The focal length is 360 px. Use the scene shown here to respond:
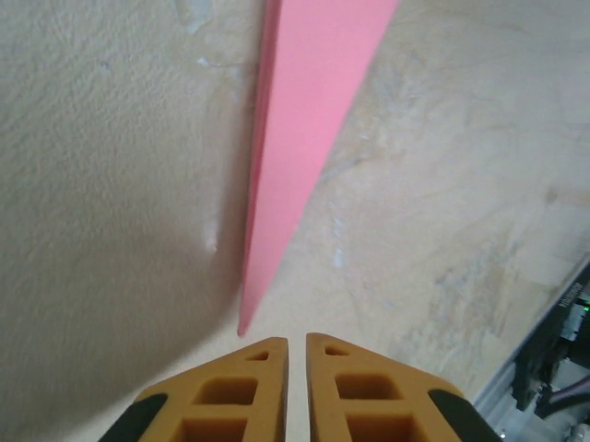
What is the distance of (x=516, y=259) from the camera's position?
24.1 cm

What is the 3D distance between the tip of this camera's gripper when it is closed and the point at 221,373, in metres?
0.027

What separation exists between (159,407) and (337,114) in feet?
0.285

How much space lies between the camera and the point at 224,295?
0.100 m

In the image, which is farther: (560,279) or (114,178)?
(560,279)

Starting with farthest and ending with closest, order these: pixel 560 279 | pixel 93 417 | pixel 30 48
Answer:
1. pixel 560 279
2. pixel 93 417
3. pixel 30 48

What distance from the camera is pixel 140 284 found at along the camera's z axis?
0.085m

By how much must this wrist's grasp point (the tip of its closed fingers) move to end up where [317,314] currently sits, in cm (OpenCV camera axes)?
(0.8, 0.0, 3.3)

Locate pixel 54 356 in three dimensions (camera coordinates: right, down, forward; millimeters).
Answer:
(-51, 30, 77)

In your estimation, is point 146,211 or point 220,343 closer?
point 146,211

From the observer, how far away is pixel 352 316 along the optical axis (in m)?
0.140

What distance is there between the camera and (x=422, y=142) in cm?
14.0

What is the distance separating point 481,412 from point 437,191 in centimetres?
22.1

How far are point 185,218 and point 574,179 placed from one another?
312 mm

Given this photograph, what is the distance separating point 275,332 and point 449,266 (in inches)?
4.24

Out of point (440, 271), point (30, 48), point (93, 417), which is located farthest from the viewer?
point (440, 271)

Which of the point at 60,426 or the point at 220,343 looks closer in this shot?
the point at 60,426

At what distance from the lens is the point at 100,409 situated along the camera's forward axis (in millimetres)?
86

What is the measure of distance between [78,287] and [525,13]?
21.0cm

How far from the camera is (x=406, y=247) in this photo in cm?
15.2

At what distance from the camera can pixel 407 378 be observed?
6.8cm

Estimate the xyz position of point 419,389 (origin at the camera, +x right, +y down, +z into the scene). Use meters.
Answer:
(0.023, 0.030, 0.064)

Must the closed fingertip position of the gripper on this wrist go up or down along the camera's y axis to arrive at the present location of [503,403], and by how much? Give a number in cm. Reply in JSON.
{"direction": "down", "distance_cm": 12.9}

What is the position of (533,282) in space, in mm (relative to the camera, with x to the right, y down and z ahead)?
(188, 49, 276)

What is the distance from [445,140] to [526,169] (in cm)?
9.9

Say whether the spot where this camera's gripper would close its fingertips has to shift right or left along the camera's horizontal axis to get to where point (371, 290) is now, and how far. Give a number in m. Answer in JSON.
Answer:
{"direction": "right", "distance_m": 0.031}

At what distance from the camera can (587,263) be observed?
0.383 m
